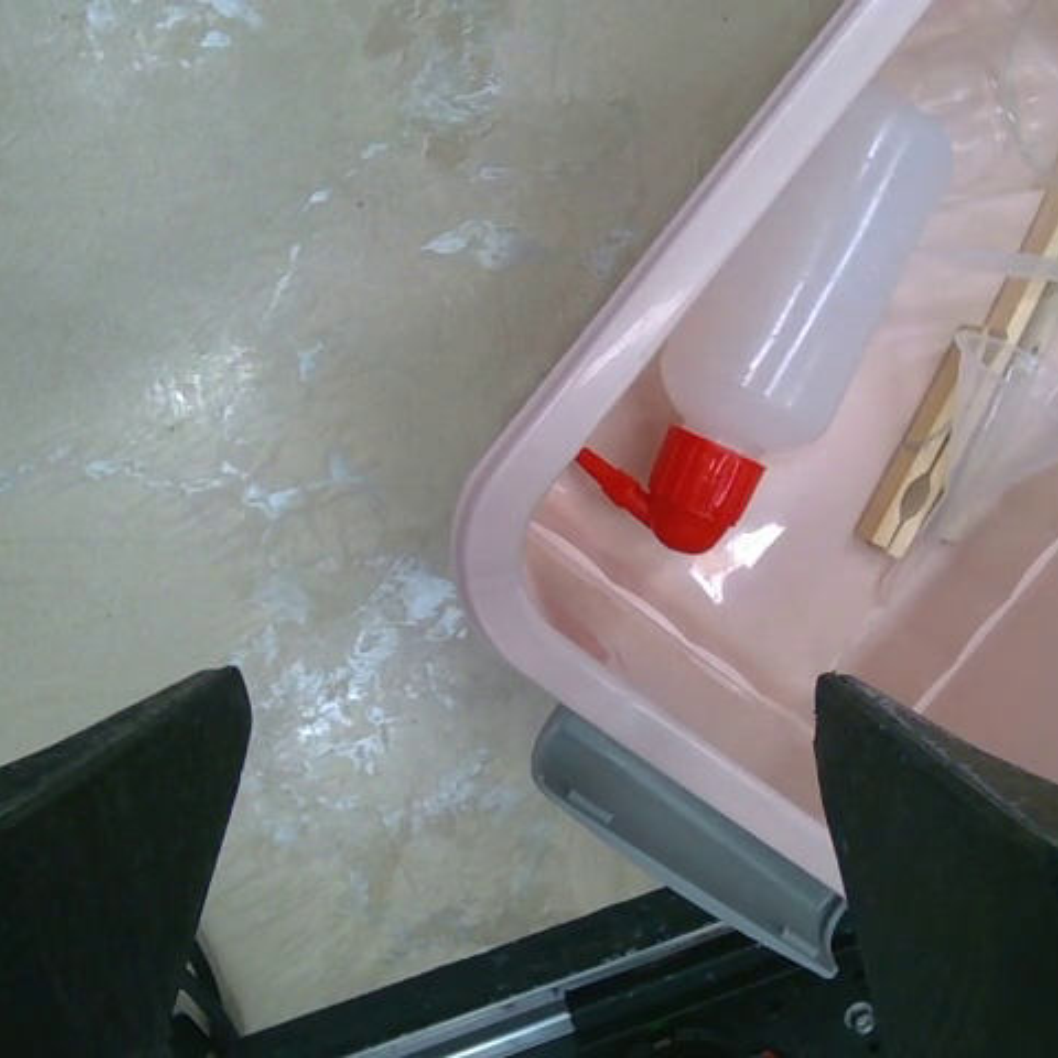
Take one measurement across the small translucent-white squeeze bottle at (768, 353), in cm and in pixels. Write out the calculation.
Actual size ≈ 15.0 cm
Edges: (642, 519), (940, 129)
Size in the image = sqrt((940 - 642)^2 + (519 - 129)^2) = 491 px
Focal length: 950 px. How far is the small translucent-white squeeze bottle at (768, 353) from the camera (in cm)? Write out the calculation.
Depth = focal length * actual size / size in the image = 950 * 15.0 / 491 = 29.0 cm
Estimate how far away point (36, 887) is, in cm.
8.8
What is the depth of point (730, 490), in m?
0.305
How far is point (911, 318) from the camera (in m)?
0.353
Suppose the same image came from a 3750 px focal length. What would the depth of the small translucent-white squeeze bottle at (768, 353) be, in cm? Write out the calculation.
Depth = focal length * actual size / size in the image = 3750 * 15.0 / 491 = 114.6 cm
